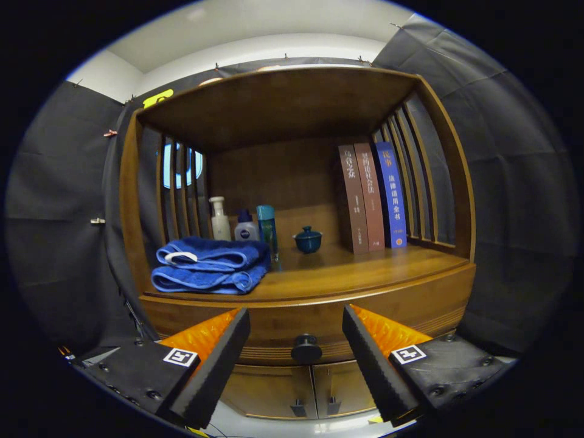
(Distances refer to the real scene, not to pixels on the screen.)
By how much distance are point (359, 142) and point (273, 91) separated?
0.369m

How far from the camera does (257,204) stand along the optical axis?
0.587m

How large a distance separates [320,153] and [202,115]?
36.5cm

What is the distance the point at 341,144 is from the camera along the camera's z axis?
0.569m

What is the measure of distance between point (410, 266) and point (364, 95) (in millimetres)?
381

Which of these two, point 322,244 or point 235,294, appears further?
point 322,244

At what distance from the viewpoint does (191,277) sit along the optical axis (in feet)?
0.825

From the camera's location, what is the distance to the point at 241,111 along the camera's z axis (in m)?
0.353

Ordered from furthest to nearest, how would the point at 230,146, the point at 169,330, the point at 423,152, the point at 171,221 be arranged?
the point at 230,146 > the point at 171,221 > the point at 423,152 > the point at 169,330

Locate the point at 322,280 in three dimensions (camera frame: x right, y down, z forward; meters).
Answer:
(0.044, 0.103, 0.278)

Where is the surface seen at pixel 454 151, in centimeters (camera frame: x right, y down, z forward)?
(25.7, -12.8, 22.0)

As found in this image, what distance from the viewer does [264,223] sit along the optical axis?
0.444 metres

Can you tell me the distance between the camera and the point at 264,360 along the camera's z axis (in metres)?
0.207

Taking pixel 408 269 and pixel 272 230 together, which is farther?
pixel 272 230

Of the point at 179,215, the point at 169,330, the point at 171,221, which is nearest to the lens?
the point at 169,330

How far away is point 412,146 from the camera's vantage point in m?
0.366

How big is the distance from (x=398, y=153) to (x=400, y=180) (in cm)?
8.0

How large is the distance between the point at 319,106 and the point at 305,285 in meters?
0.405

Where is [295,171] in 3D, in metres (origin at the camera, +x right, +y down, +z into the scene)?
(0.010, -0.164, 0.580)

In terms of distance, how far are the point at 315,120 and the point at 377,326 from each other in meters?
0.497

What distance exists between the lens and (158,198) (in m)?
0.336

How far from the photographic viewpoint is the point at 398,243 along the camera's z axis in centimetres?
39.6

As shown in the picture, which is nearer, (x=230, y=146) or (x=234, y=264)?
(x=234, y=264)
